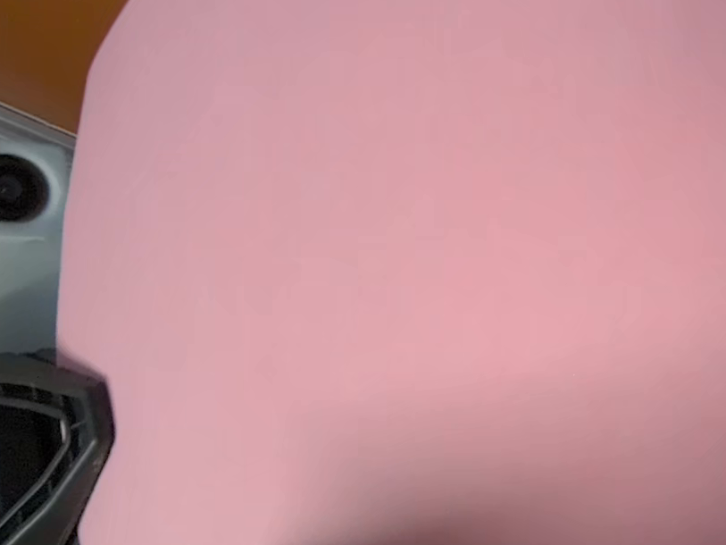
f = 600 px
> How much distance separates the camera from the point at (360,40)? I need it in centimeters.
8.1 cm
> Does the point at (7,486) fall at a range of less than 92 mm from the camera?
No
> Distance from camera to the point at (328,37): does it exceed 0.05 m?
Yes
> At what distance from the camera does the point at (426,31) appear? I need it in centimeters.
7.0 cm
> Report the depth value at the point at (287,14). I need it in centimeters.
9.8 cm
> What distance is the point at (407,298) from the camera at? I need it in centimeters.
7.4 cm
